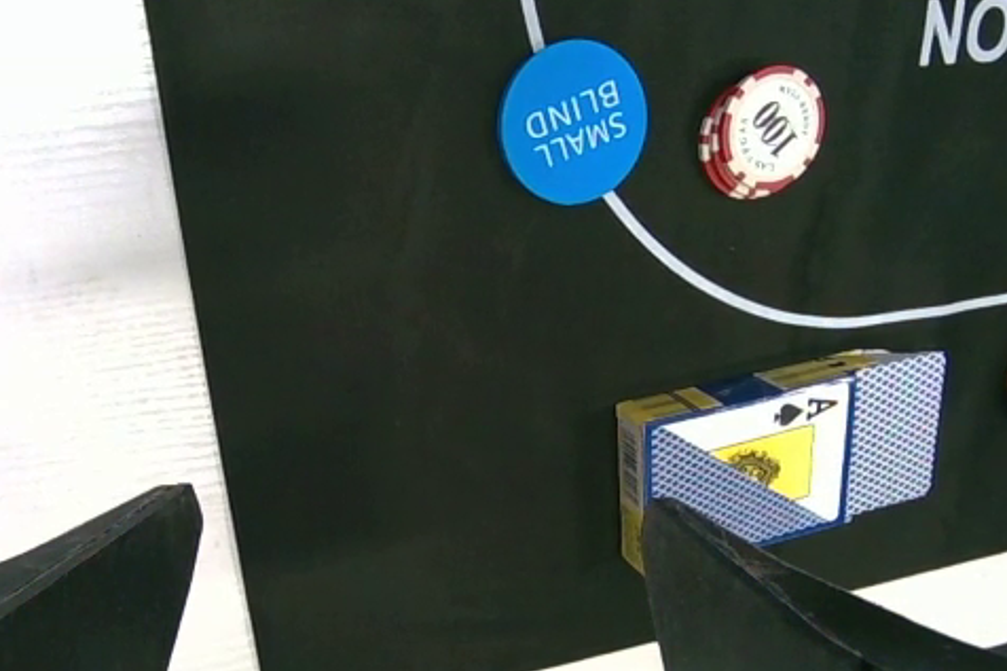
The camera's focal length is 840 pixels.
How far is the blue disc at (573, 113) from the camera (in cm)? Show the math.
Real size ≈ 4.9 cm
Endpoints: (573, 41), (573, 204)
Size in the image = 204 − 41 = 163 px
Distance from the camera = focal length × real size ÷ size in the image = 840 × 4.9 ÷ 163 = 25.3 cm
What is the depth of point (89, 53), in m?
0.225
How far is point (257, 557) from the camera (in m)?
0.291
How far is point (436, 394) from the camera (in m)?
0.289
